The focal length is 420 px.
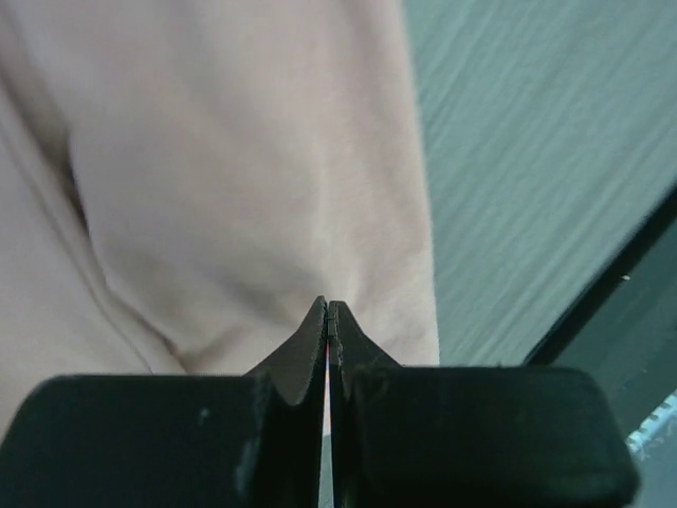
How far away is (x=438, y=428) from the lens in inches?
1.25

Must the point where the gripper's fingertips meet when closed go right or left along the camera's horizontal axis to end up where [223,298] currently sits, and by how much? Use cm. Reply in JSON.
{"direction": "left", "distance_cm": 4.1}

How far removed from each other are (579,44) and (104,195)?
0.183 metres

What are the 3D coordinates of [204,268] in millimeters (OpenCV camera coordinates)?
(-50, 4, 153)

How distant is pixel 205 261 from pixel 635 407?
286 mm

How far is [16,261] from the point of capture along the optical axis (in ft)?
0.464

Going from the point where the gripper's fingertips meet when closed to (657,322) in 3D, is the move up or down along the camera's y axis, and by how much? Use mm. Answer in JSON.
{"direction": "down", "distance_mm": 20}

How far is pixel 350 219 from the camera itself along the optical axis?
0.159 metres

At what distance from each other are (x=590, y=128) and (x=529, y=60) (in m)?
0.045

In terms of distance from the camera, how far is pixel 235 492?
29mm

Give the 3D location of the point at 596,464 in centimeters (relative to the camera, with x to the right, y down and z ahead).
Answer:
(1.9, 1.5, 3.0)

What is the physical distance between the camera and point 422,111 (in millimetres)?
157

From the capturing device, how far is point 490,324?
0.695 feet

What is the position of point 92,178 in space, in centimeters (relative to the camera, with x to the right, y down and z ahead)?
(-8.0, -2.5, 13.4)

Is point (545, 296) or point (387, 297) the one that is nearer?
point (387, 297)

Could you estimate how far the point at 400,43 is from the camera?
0.458 feet

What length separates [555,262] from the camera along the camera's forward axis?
0.671 ft

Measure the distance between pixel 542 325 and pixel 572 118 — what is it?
107mm

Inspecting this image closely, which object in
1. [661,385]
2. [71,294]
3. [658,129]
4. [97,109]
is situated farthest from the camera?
[661,385]

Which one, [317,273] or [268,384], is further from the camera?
[317,273]

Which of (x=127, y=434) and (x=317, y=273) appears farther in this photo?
(x=317, y=273)

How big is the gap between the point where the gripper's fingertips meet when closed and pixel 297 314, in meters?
0.026

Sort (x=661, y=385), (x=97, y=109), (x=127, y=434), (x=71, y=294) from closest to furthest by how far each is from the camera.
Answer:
(x=127, y=434) < (x=97, y=109) < (x=71, y=294) < (x=661, y=385)

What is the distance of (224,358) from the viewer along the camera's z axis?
17.3 cm

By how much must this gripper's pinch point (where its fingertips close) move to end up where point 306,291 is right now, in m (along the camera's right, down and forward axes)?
(-0.010, -0.004, 0.016)

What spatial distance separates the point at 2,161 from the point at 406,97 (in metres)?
0.134

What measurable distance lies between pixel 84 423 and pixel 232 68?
0.120 m
